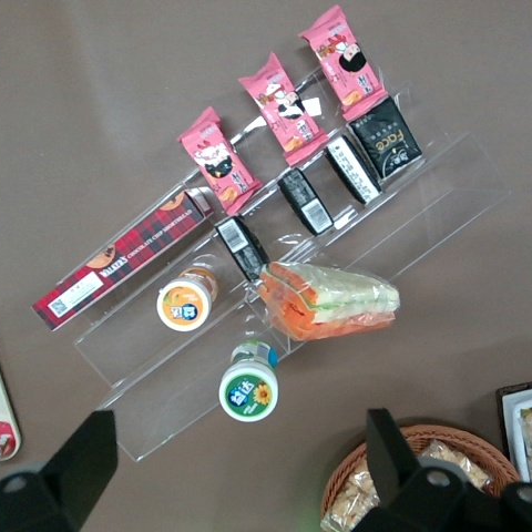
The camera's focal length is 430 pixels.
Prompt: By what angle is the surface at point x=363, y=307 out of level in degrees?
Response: roughly 46°

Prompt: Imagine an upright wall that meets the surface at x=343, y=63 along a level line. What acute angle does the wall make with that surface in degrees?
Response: roughly 87°

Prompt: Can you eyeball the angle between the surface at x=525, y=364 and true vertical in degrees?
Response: roughly 90°

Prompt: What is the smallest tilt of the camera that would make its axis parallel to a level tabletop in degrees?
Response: roughly 80°

